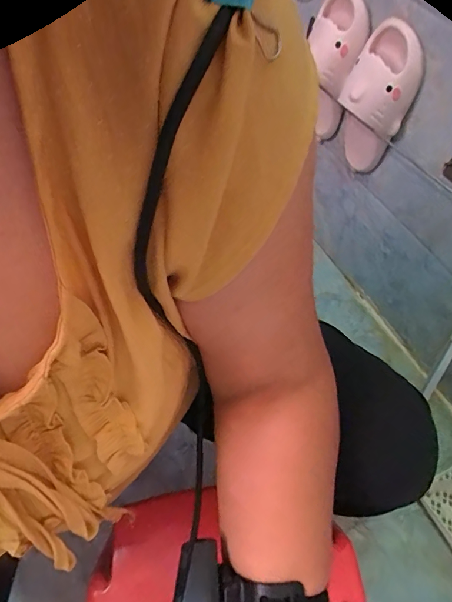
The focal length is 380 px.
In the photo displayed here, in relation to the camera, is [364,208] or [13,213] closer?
[13,213]

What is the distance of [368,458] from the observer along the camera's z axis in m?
0.367

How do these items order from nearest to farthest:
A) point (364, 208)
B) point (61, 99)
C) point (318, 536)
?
point (61, 99) → point (318, 536) → point (364, 208)

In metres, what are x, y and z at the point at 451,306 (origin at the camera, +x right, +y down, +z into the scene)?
(0.422, 0.010, 0.716)

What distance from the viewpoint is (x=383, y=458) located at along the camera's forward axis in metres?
0.362

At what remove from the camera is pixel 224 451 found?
0.288 metres

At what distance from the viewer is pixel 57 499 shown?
0.676 feet

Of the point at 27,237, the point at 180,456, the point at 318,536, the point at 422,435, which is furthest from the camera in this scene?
the point at 180,456

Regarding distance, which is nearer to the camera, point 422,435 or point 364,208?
point 422,435

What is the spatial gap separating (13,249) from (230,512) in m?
0.227

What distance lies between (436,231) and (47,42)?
26.06 inches

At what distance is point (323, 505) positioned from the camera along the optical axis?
0.266 m

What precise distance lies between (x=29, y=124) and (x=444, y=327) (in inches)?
32.21

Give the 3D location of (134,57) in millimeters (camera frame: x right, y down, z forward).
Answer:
(-29, -78, 123)

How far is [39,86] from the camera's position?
0.415ft

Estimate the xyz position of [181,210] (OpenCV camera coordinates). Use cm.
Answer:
(-1.7, -3.4, 14.5)

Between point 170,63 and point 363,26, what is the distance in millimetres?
702

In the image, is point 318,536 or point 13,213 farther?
point 318,536

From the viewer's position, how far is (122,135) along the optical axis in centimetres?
13.2

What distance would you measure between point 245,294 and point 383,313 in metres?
0.777

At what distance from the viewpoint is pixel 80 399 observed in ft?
0.691

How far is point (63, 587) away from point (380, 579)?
1.789ft

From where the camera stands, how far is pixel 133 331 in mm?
179
